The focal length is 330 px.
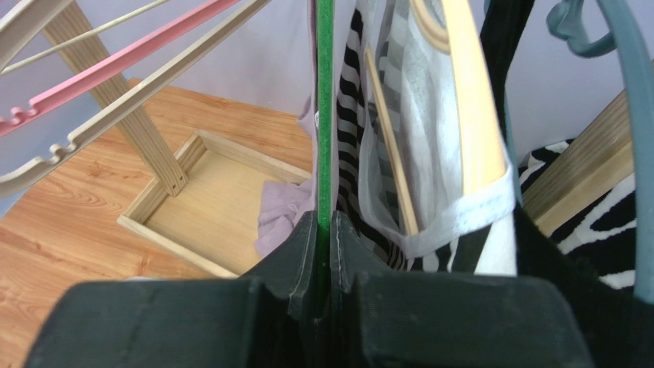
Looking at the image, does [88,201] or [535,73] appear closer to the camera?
[535,73]

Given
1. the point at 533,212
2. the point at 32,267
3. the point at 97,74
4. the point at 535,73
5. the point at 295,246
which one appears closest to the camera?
the point at 295,246

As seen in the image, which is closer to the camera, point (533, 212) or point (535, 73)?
point (533, 212)

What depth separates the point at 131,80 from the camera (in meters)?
0.839

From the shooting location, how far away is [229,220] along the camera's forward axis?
61.9cm

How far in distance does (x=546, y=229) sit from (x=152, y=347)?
280 mm

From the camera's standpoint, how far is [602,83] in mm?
481

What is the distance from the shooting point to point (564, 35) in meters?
0.155

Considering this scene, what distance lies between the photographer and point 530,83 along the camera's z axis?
20.41 inches

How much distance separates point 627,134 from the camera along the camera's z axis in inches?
6.65

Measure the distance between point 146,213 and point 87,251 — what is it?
0.122 m

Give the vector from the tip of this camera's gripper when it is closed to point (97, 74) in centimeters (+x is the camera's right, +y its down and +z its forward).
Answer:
(-20.7, -11.6, 15.0)

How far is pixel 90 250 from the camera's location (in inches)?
23.56

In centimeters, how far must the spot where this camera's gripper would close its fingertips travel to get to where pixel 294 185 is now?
49.7

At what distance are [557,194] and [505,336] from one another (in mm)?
241

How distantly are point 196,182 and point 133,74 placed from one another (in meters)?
0.399

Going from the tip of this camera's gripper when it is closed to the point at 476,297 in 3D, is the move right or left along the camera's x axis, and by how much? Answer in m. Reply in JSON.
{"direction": "right", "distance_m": 0.016}

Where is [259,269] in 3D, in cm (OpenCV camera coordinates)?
(-1.6, 2.2, 8.6)

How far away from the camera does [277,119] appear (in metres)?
0.754

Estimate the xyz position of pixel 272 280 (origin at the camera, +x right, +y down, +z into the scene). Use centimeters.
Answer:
(-1.2, 2.3, 7.7)

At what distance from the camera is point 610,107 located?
0.198m

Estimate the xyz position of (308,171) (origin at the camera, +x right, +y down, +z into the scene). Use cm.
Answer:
(-2.9, -2.2, 67.7)

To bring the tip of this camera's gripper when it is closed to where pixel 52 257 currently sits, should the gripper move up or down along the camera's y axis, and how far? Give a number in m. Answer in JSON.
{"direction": "down", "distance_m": 0.118}

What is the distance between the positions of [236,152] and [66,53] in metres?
0.325

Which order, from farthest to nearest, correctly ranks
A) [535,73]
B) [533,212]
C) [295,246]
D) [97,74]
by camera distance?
1. [535,73]
2. [97,74]
3. [533,212]
4. [295,246]

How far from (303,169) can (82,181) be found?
46.2cm

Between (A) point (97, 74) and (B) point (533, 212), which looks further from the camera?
(A) point (97, 74)
